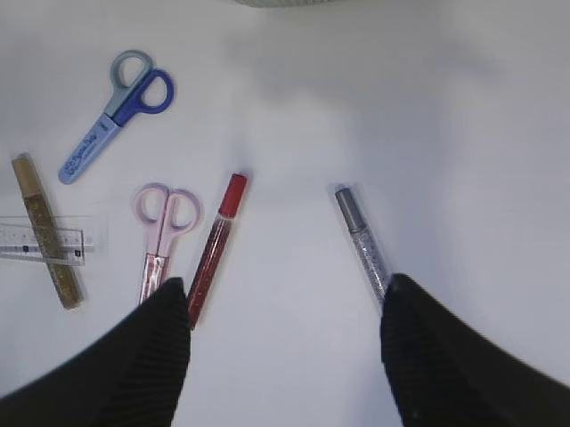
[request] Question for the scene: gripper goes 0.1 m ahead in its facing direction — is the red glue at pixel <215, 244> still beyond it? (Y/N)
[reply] Y
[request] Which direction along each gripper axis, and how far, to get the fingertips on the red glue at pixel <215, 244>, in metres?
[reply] left: 0.048, down: 0.100, forward: 0.194
